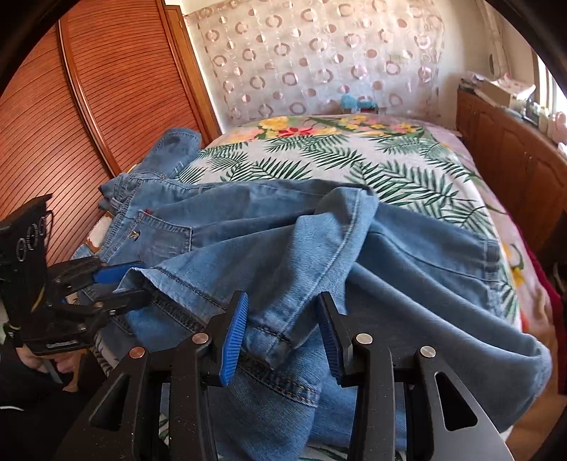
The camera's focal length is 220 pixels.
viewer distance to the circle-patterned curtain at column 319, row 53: 52.4 inches
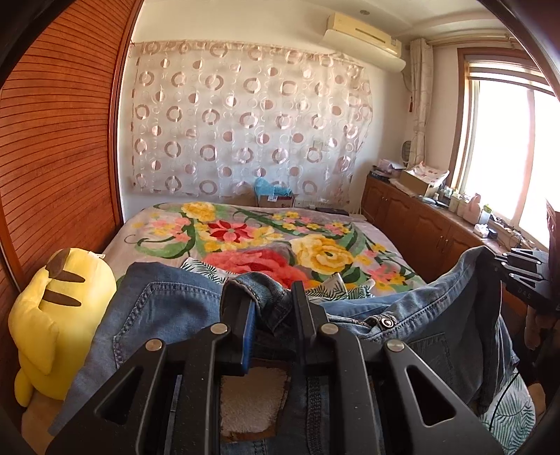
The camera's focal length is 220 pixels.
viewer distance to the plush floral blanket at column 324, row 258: 34.3 inches
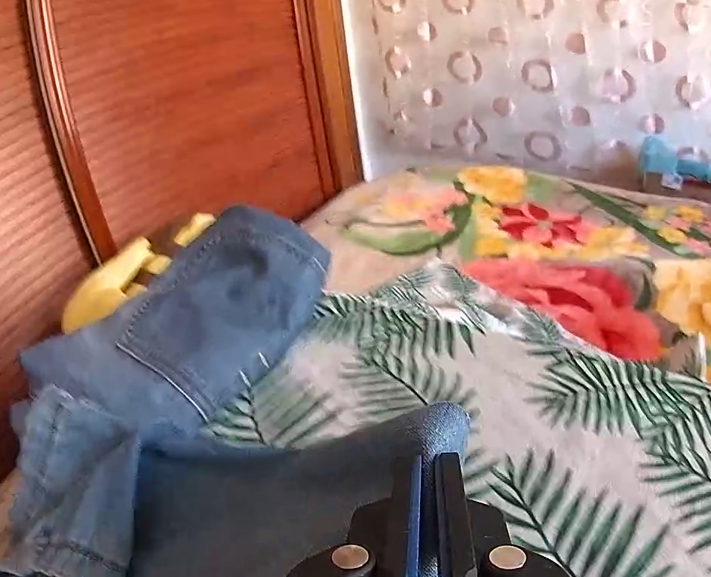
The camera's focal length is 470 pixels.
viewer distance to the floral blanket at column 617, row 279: 34.0 inches
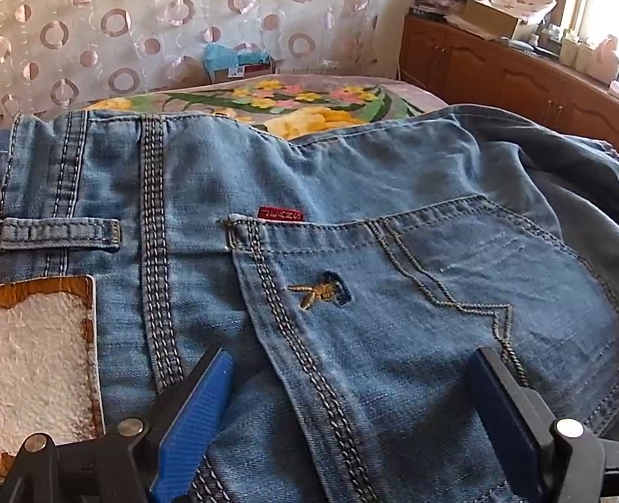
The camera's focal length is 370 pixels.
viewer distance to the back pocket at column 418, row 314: 4.8 inches
